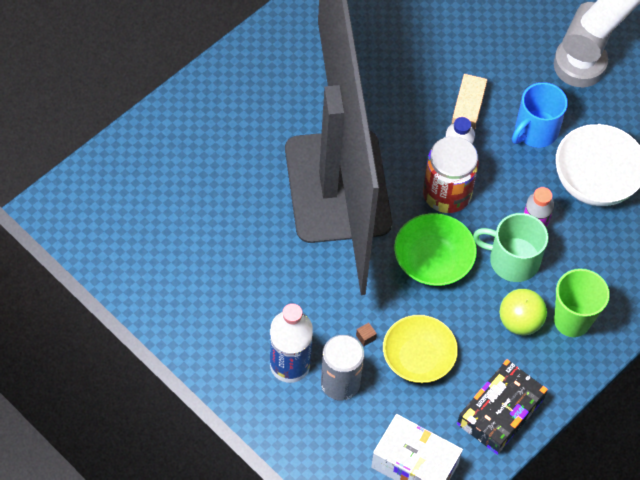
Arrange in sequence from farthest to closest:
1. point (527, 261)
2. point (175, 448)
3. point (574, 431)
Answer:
1. point (574, 431)
2. point (527, 261)
3. point (175, 448)

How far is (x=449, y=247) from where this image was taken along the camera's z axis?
3001 millimetres

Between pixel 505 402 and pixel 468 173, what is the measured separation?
40.2 cm

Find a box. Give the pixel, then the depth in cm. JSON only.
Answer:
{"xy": [470, 99], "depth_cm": 310.2}

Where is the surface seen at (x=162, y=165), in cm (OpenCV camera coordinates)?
(-28.1, -13.3, 306.9)

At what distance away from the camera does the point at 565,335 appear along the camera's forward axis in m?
2.930

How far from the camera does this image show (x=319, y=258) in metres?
2.987

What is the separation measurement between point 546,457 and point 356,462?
31.71 inches

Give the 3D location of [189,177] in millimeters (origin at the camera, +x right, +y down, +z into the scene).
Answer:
(-232, -111, 3058)

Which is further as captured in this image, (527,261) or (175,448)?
(527,261)

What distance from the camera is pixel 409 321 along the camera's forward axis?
2903mm

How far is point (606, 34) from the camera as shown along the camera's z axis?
10.047ft

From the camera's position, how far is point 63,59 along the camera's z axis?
393.7 centimetres

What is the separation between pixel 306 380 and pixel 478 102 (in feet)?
2.022

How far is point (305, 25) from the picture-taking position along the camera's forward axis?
322.9 cm

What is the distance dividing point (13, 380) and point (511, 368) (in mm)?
1042

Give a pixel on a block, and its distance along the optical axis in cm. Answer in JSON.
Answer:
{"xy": [366, 334], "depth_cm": 289.1}

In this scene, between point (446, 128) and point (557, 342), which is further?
point (446, 128)

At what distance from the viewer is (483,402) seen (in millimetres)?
2816
